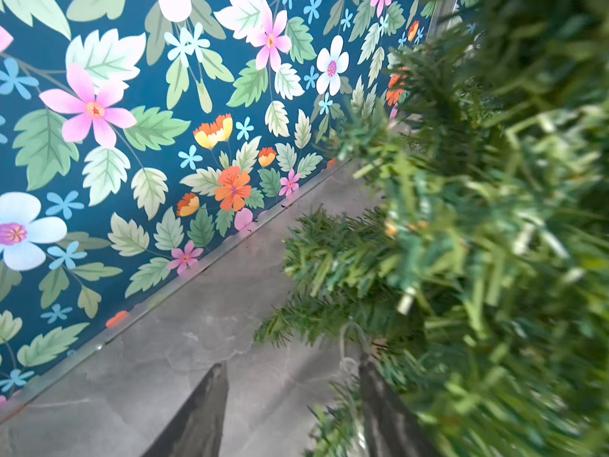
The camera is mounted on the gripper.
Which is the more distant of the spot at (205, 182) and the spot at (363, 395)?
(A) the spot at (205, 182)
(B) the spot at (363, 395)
A
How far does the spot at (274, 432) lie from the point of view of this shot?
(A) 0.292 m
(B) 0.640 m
A
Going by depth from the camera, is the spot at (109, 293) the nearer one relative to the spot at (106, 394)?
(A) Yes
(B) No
B
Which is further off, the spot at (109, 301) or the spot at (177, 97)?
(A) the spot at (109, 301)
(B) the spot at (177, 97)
A
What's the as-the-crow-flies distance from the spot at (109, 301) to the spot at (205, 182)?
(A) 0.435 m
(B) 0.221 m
B
